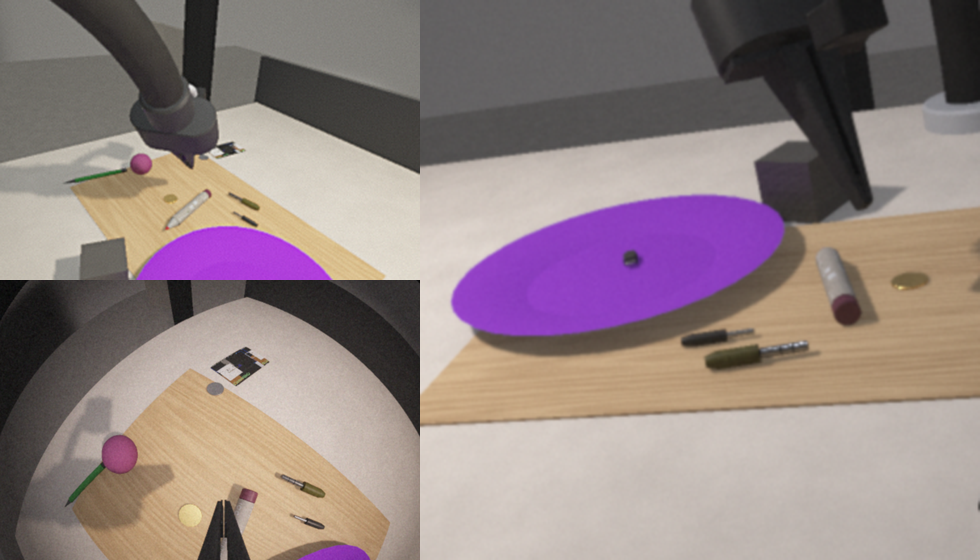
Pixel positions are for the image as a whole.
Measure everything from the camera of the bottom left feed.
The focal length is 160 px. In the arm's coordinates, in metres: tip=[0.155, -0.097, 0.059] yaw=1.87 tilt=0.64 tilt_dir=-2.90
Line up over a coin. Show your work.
Coin: at (190, 514)
Going straight down, the gripper lands at: (220, 502)
Error right in the image ≈ -0.032 m
Error up in the image ≈ -0.014 m
Image right, in the arm's axes = (cos(yaw), sin(yaw)) = (cos(1.87), sin(1.87)) = (-0.295, 0.956)
Image up, in the arm's axes = (-sin(yaw), cos(yaw)) = (-0.956, -0.295)
Move = error right · image right + error up · image up = -0.032 · (-0.295, 0.956) + (-0.014) · (-0.956, -0.295) = (0.023, -0.026) m
Goal = tip + move = (0.155, -0.097) + (0.023, -0.026) = (0.178, -0.123) m
Distance to move = √(0.023² + (-0.026)²) = 0.035 m
Already lined up (within 0.02 m)? 0.035 ≥ 0.02, so no
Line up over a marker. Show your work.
Marker: at (242, 519)
Going straight down, the gripper lands at: (220, 502)
Error right in the image ≈ 0.019 m
Error up in the image ≈ -0.016 m
Image right, in the arm's axes = (cos(yaw), sin(yaw)) = (cos(1.87), sin(1.87)) = (-0.295, 0.956)
Image up, in the arm's axes = (-sin(yaw), cos(yaw)) = (-0.956, -0.295)
Move = error right · image right + error up · image up = 0.019 · (-0.295, 0.956) + (-0.016) · (-0.956, -0.295) = (0.010, 0.023) m
Goal = tip + move = (0.155, -0.097) + (0.010, 0.023) = (0.165, -0.074) m
Distance to move = √(0.010² + 0.023²) = 0.025 m
Already lined up (within 0.02 m)? 0.025 ≥ 0.02, so no
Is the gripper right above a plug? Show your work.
Plug: at (304, 487)
Going straight down, the gripper lands at: (220, 502)
Error right in the image ≈ 0.091 m
Error up in the image ≈ 0.012 m
Image right, in the arm's axes = (cos(yaw), sin(yaw)) = (cos(1.87), sin(1.87)) = (-0.295, 0.956)
Image up, in the arm's axes = (-sin(yaw), cos(yaw)) = (-0.956, -0.295)
Move = error right · image right + error up · image up = 0.091 · (-0.295, 0.956) + 0.012 · (-0.956, -0.295) = (-0.038, 0.083) m
Goal = tip + move = (0.155, -0.097) + (-0.038, 0.083) = (0.117, -0.014) m
Distance to move = √((-0.038)² + 0.083²) = 0.091 m
Lined up (within 0.02 m)? 0.091 ≥ 0.02, so no
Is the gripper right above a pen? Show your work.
Pen: at (85, 483)
Going straight down, the gripper lands at: (220, 502)
Error right in the image ≈ -0.175 m
Error up in the image ≈ 0.006 m
Image right, in the arm's axes = (cos(yaw), sin(yaw)) = (cos(1.87), sin(1.87)) = (-0.295, 0.956)
Image up, in the arm's axes = (-sin(yaw), cos(yaw)) = (-0.956, -0.295)
Move = error right · image right + error up · image up = -0.175 · (-0.295, 0.956) + 0.006 · (-0.956, -0.295) = (0.046, -0.169) m
Goal = tip + move = (0.155, -0.097) + (0.046, -0.169) = (0.201, -0.266) m
Distance to move = √(0.046² + (-0.169)²) = 0.175 m
Lined up (within 0.02 m)? 0.175 ≥ 0.02, so no
